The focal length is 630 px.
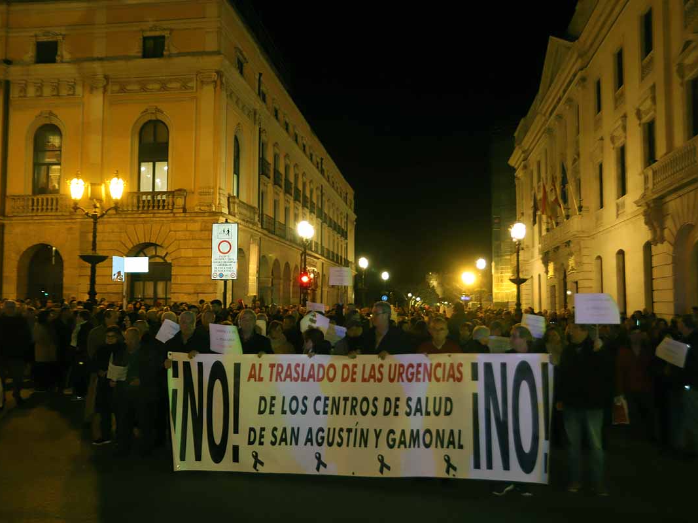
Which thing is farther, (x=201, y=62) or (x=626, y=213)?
(x=201, y=62)

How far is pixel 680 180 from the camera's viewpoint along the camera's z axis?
1657cm

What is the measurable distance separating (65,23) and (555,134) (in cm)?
2531

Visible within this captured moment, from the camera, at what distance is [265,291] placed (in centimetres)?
3678

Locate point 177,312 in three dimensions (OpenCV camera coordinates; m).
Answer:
(-4.49, 1.33, 16.77)

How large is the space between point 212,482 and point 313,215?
46236 millimetres

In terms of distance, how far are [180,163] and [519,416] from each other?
2447 centimetres

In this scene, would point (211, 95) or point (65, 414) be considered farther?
point (211, 95)

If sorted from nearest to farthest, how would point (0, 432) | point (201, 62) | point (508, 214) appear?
point (0, 432)
point (201, 62)
point (508, 214)

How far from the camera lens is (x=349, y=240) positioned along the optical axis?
256 feet

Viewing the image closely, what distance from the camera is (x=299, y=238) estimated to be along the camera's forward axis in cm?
4559

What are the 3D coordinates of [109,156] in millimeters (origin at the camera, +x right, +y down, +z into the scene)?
(-10749, -4716, 28774)

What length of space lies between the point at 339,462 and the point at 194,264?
860 inches

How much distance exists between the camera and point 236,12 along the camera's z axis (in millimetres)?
30132

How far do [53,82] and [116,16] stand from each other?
4.11 m

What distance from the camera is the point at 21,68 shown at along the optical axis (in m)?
29.0

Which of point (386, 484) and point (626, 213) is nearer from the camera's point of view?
point (386, 484)

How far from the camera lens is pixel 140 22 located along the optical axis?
93.9 feet

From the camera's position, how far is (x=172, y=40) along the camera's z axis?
28362 millimetres

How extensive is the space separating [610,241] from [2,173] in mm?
26757

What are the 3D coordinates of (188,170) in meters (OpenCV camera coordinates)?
(-7.13, -4.05, 28.33)

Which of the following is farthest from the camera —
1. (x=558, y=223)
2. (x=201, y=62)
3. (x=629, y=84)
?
(x=558, y=223)

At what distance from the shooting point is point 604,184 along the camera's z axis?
1031 inches
